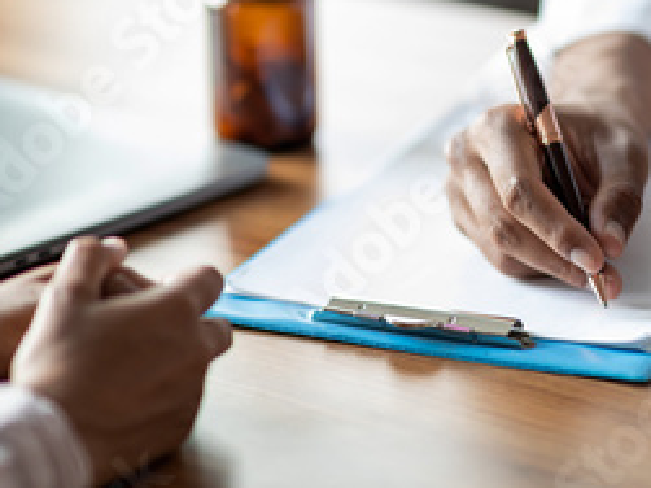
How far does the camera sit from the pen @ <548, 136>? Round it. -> approx. 1.07 m
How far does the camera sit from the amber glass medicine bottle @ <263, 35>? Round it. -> approx. 1.23 m
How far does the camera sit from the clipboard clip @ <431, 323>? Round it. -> approx. 1.02 m
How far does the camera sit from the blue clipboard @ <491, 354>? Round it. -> approx. 1.01 m
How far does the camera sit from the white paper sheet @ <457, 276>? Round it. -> approx. 1.07 m
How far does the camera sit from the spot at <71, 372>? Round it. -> approx. 0.91 m
